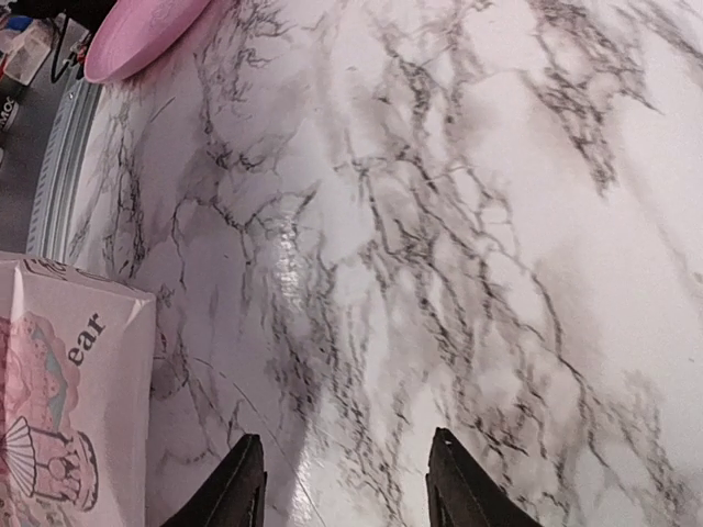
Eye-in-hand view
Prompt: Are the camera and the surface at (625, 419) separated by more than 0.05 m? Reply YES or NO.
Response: YES

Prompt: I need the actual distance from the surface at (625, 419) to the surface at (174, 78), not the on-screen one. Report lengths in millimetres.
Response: Approximately 358 mm.

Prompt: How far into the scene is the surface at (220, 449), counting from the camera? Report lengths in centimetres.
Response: It's 17.6 cm away.

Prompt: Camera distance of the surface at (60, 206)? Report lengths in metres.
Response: I'd say 0.302 m.

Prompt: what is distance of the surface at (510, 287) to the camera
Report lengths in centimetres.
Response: About 14.0 cm.

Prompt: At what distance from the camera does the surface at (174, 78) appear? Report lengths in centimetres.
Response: The depth is 26.2 cm.

